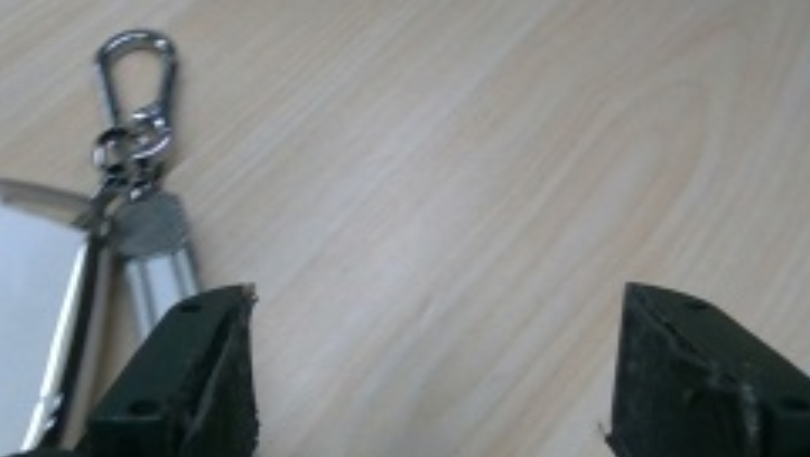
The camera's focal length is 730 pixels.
Prompt: Depth to the small carabiner clip, please.
A: 7.3 inches
B: 11.4 inches
Response: A

Prompt: For my lab report, what is the width of the small carabiner clip?
Response: 0.7 inches.

